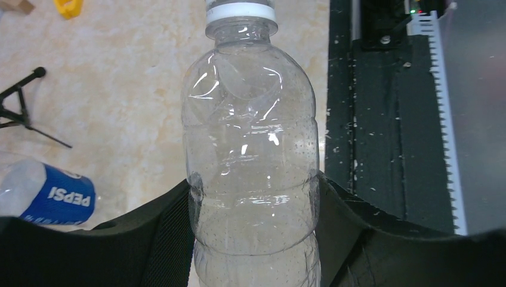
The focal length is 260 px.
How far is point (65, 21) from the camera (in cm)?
53.3
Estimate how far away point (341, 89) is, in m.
0.41
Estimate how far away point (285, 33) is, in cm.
44.5
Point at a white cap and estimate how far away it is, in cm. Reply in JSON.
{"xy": [262, 12], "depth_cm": 10.2}
